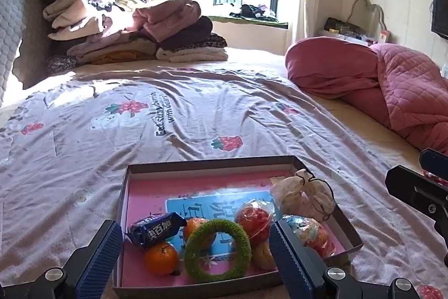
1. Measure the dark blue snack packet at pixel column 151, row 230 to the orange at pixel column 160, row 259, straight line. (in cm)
3.3
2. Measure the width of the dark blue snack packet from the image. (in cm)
3.1
